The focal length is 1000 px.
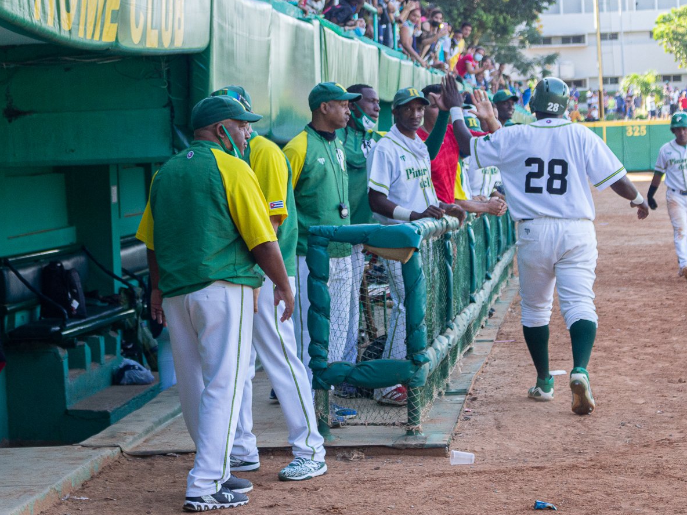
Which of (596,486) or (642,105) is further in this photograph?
(642,105)

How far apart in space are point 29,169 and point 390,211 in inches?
134

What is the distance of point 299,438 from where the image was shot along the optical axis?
5023 mm

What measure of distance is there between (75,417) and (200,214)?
3.96 metres

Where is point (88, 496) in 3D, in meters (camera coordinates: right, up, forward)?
(-1.21, -1.14, 4.79)

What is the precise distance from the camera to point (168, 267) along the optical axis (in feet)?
14.5

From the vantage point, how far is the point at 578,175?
251 inches

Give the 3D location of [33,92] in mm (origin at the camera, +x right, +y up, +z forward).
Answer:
(-1850, 985, 5973)

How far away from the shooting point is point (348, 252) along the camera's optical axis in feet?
19.4

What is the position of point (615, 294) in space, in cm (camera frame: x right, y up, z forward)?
(313, -42, 1152)

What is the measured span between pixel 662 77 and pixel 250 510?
7252 centimetres

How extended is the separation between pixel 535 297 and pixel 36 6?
3904 mm

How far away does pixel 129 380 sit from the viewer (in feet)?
28.8

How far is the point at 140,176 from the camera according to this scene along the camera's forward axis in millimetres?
10687

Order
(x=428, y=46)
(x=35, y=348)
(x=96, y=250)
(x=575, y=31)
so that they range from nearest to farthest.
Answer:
(x=35, y=348) → (x=96, y=250) → (x=428, y=46) → (x=575, y=31)

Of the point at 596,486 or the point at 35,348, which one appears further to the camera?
the point at 35,348

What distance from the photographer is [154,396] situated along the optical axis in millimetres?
8581

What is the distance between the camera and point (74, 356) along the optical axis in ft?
26.6

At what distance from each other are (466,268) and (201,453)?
3.90 meters

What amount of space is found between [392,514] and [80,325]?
4.27 metres

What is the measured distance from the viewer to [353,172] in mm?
6785

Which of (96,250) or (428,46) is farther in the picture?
(428,46)

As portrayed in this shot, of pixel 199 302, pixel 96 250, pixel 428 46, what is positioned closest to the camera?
pixel 199 302
